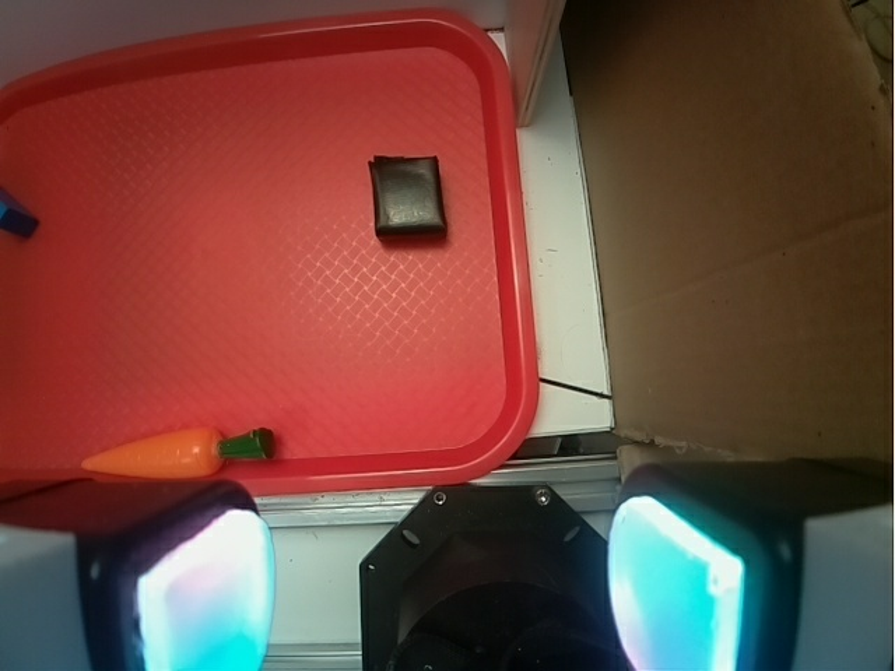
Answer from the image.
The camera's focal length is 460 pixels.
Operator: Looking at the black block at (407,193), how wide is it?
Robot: The black block at (407,193) has a width of 4.4 centimetres.
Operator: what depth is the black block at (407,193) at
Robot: The camera sees the black block at (407,193) at a depth of 30.2 centimetres.
